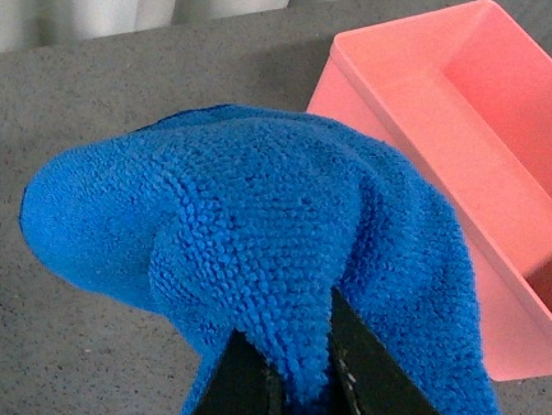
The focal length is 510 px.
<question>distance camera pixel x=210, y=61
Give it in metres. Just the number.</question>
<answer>0.54</answer>
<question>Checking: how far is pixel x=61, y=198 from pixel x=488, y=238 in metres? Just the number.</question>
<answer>0.32</answer>
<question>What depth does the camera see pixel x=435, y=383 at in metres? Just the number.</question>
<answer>0.10</answer>
